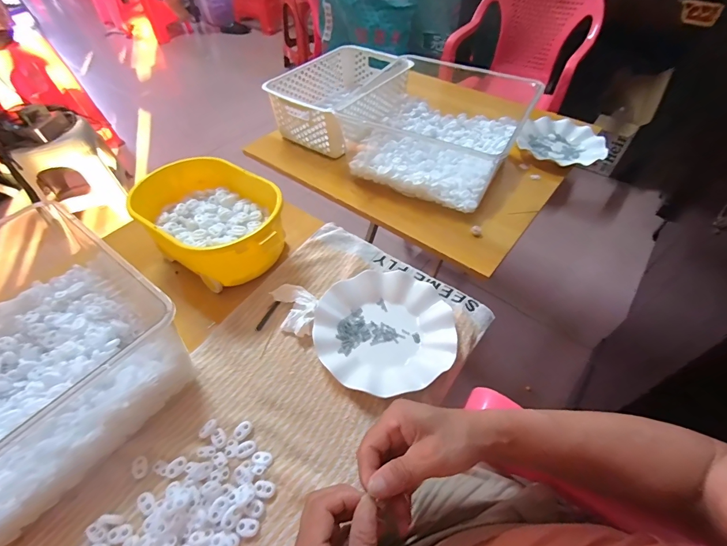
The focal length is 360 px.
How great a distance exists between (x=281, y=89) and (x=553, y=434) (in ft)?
2.60

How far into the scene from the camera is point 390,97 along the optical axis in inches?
30.74

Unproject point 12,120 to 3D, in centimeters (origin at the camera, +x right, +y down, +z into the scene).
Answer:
(-117.6, -50.9, 119.7)

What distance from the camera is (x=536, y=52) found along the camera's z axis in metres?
1.34

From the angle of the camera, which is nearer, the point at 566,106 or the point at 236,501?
the point at 236,501

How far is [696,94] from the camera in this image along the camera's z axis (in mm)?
1275

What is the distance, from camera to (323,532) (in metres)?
0.27

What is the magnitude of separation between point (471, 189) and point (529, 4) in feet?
3.56

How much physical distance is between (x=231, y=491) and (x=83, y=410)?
0.18 metres

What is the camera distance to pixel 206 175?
23.88 inches

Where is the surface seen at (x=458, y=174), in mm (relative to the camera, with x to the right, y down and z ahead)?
(174, -183, 660)

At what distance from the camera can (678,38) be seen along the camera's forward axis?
3.944 ft

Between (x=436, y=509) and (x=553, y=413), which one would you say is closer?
(x=553, y=413)

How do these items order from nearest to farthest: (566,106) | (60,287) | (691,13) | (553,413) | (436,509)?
(553,413)
(436,509)
(60,287)
(691,13)
(566,106)

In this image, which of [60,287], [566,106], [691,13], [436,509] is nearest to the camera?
[436,509]

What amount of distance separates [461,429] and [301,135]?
671mm

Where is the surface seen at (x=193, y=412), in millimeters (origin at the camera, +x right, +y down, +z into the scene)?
(-200, 164, 420)

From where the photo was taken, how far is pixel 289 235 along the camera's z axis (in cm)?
61.3

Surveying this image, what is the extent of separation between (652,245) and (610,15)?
0.87m

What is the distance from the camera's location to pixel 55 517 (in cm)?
34.8

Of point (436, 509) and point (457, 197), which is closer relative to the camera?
point (436, 509)

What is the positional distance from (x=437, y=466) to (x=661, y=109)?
5.857 feet

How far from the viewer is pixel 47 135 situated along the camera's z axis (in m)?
1.21
